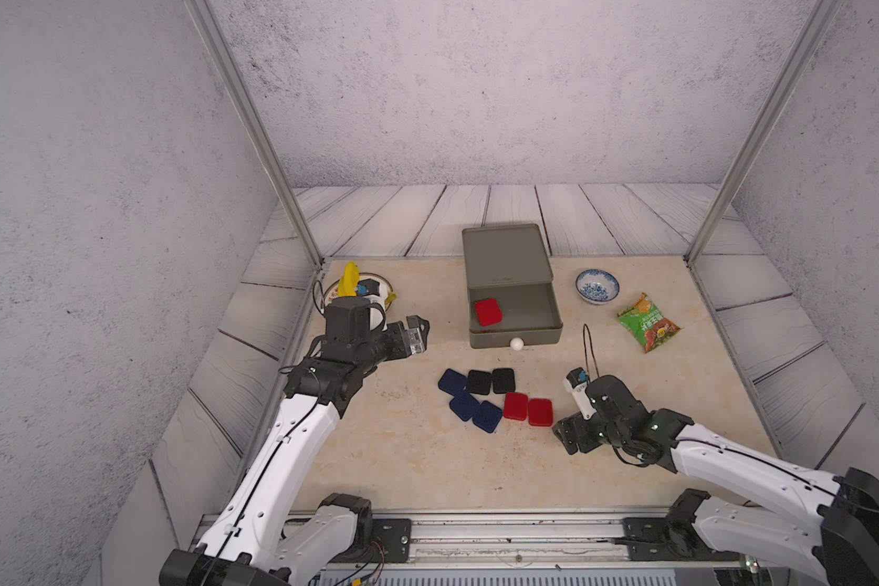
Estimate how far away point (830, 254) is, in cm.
78.0
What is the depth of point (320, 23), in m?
0.792
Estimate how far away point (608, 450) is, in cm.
86.6
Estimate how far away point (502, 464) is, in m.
0.842
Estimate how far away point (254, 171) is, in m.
0.964
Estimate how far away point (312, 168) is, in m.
1.036
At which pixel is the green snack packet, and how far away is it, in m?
(644, 320), 1.012 m
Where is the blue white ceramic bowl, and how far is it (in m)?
(598, 288), 1.138 m
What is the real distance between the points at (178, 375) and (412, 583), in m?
0.559
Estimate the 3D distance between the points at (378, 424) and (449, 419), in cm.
16.2
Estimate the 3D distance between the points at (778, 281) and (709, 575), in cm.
63.3
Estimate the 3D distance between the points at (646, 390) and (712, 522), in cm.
36.8
